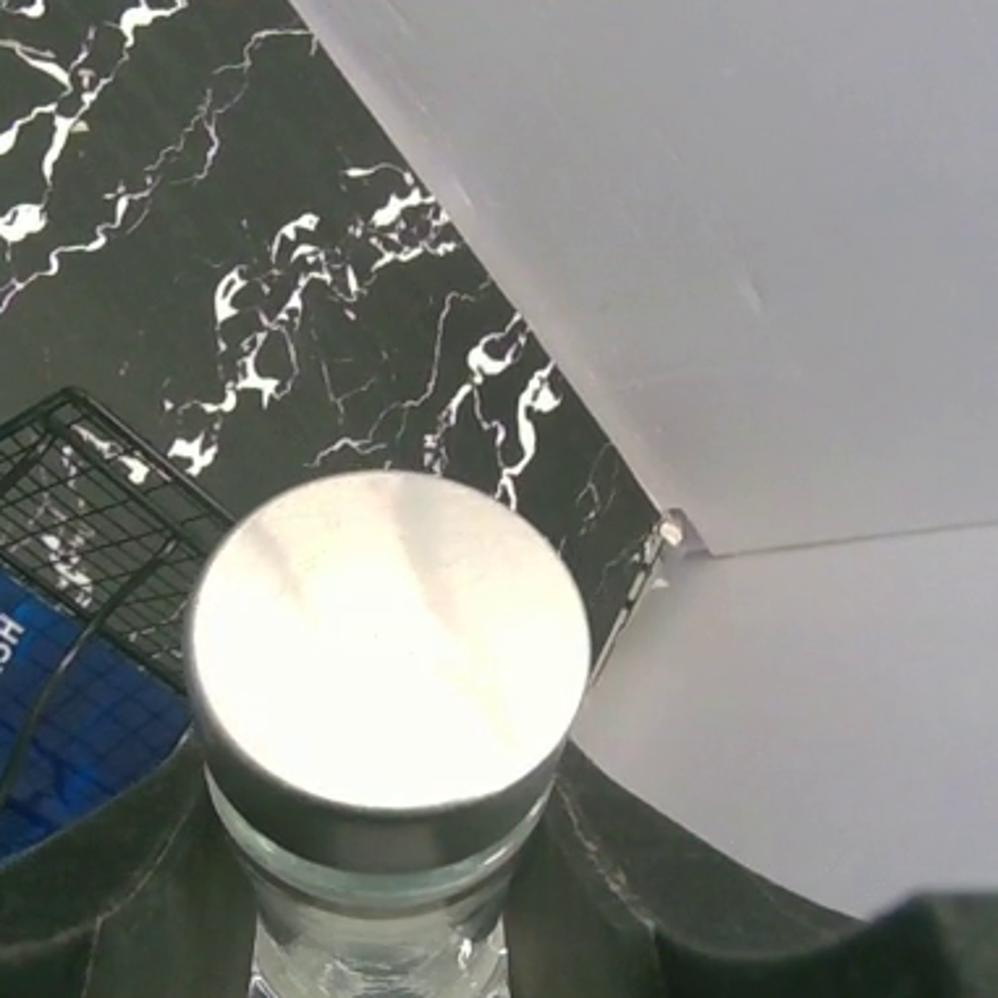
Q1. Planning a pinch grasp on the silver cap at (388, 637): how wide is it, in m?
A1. My estimate is 0.035m.

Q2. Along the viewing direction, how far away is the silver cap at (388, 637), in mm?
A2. Its depth is about 91mm.

